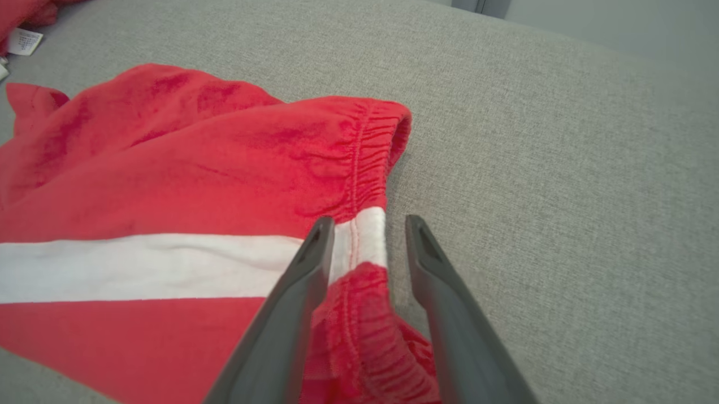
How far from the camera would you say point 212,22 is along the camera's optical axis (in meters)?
0.23

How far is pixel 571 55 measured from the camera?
0.653ft

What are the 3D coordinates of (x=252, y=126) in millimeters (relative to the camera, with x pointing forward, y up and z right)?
(136, 37, -52)

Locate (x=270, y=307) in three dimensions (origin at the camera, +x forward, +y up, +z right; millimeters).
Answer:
(70, -27, -22)

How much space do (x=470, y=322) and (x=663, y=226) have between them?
159mm

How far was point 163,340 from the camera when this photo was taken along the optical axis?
0.12 meters

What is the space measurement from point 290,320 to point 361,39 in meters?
0.21

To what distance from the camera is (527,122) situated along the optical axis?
6.78 inches

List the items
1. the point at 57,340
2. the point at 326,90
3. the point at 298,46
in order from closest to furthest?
the point at 57,340
the point at 326,90
the point at 298,46

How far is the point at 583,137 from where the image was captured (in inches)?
6.55

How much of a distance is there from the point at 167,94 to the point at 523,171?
8.24 inches

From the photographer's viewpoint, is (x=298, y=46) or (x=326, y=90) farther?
(x=298, y=46)

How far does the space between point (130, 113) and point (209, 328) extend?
12.8 centimetres

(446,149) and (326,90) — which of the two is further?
(326,90)

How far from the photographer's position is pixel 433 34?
0.21 meters

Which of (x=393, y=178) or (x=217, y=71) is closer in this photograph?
(x=393, y=178)

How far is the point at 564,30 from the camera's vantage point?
0.45m

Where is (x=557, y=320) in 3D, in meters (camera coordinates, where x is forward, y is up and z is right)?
(0.130, -0.057, 0.095)

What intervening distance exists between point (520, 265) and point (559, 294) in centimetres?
2.2

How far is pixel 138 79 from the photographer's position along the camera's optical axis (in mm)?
153

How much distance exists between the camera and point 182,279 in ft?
0.42

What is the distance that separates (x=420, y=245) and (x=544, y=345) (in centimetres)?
9.3

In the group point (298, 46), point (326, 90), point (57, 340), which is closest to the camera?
point (57, 340)
